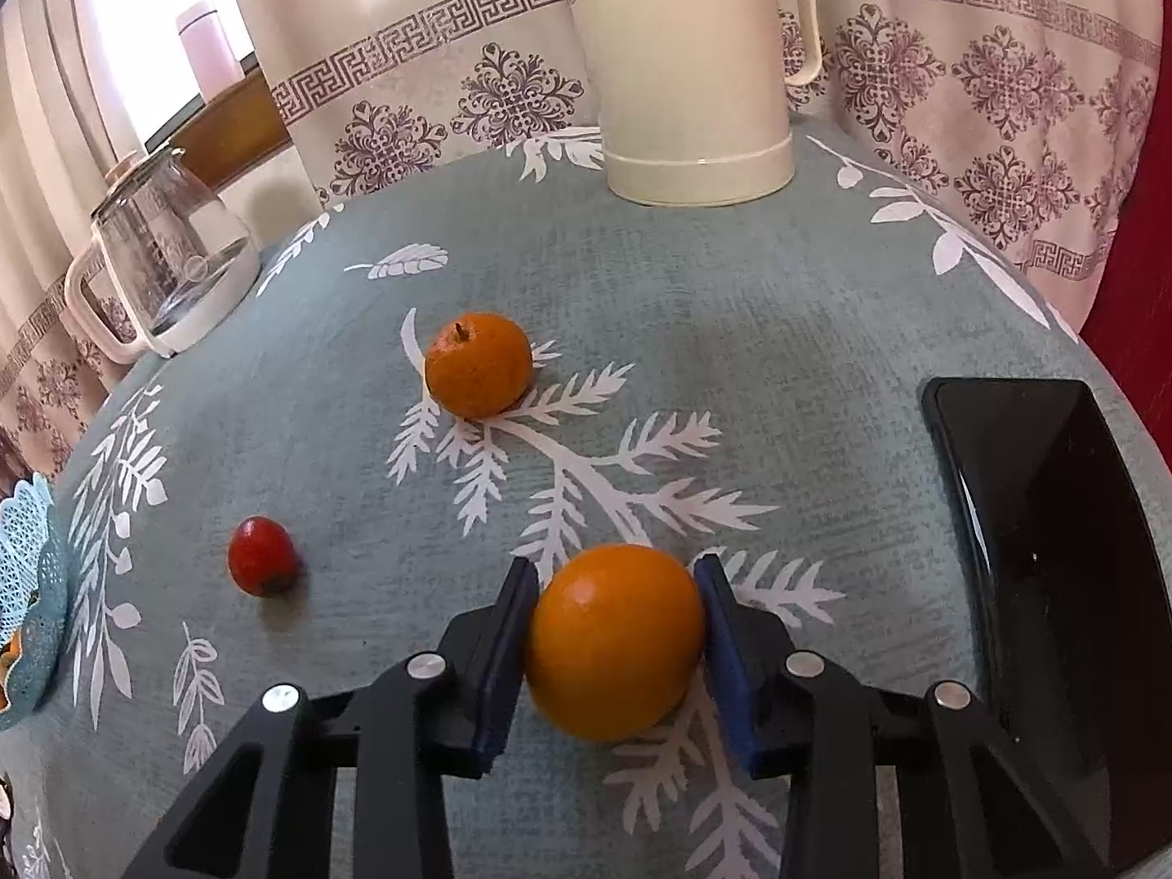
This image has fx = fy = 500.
If you stuck a marker halfway between the smaller orange at (481, 358) and the tomato at (263, 560), which side of the marker would the smaller orange at (481, 358) be on, right or left?
=> right
Which way does the smaller orange at (481, 358) slide in the picture if it's pulled toward the cream jug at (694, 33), left or right?
=> right
To have a horizontal scan of the image reach the tomato at (263, 560) before the cream jug, should it begin at the right or left edge?
=> left
If you scatter-plot the objects' pixel coordinates on matplotlib's default y-up axes without inverting them, which of the cream jug or the smaller orange at (481, 358) is plotted higher?
=> the smaller orange
